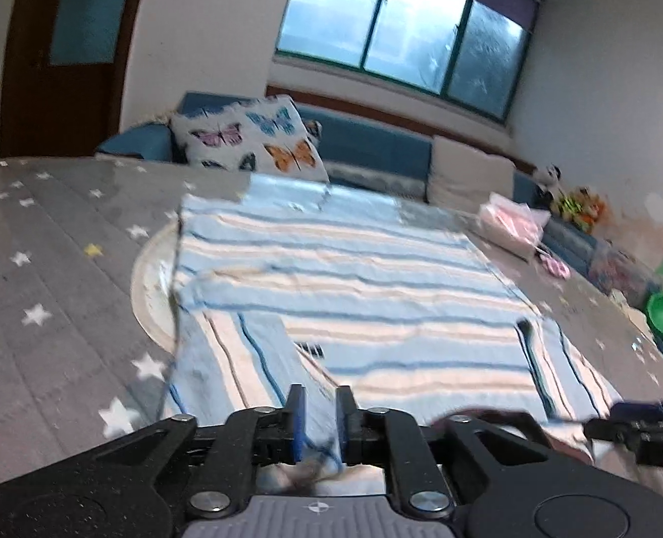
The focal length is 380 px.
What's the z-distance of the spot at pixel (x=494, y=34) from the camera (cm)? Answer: Roughly 243.2 centimeters.
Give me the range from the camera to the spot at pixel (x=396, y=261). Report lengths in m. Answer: Around 0.424 meters.
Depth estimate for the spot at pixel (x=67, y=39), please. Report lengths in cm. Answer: Maybe 155.0 centimeters.
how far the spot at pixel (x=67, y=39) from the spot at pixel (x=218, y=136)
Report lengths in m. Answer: roughly 1.467 meters
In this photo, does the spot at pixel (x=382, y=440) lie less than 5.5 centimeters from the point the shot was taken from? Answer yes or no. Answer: no
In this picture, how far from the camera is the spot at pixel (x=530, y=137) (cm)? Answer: The spot at pixel (x=530, y=137) sits about 253.9 centimeters away.
